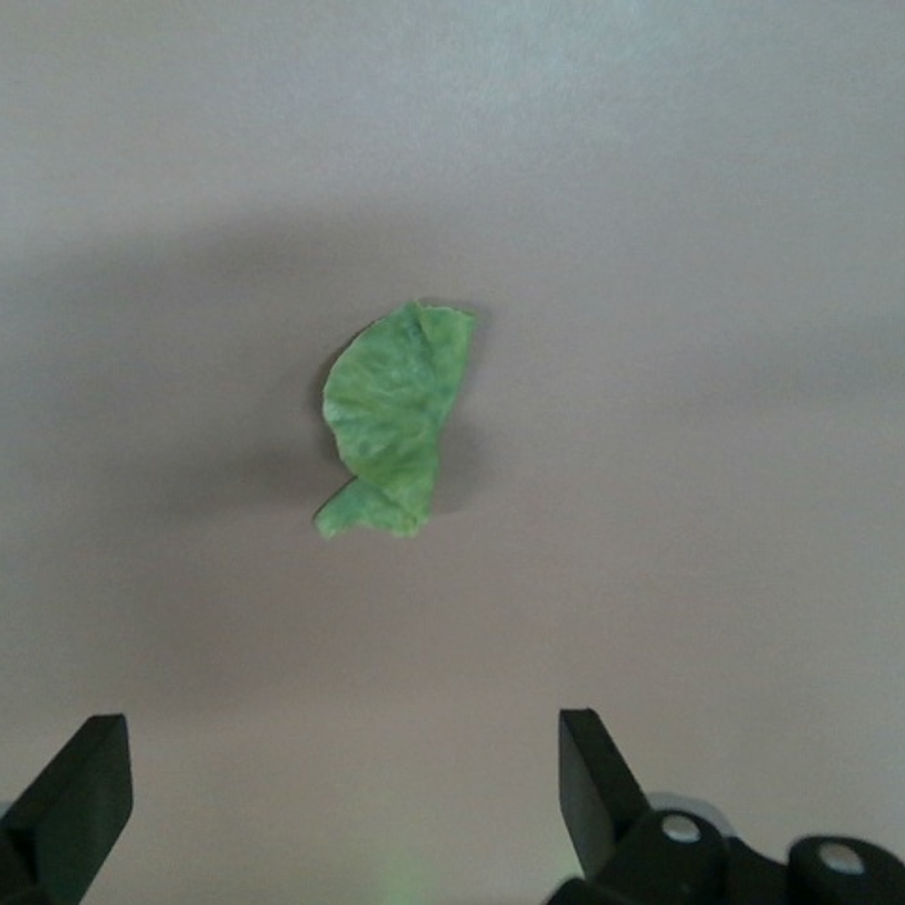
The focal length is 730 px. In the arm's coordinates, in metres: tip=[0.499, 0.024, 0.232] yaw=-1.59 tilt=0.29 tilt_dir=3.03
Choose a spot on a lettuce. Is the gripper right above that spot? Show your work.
Lettuce: pixel (394, 419)
Spot straight below the gripper: (379, 398)
Gap right in the picture ≈ 0.007 m
Gap up in the picture ≈ -0.011 m
Picture right, in the arm's axes = (cos(yaw), sin(yaw)) = (cos(-1.59), sin(-1.59)) = (-0.019, -1.000)
Picture up, in the arm's axes = (-sin(yaw), cos(yaw)) = (1.000, -0.019)
Move = gap right × picture right + gap up × picture up = 0.007 × (-0.019, -1.000) + (-0.011) × (1.000, -0.019) = (-0.011, -0.007) m
Goal = tip + move = (0.499, 0.024) + (-0.011, -0.007) = (0.488, 0.017) m
Length of the move = √((-0.011)² + (-0.007)²) = 0.013 m
Lined up (within 0.02 m)? 0.013 < 0.02, so yes
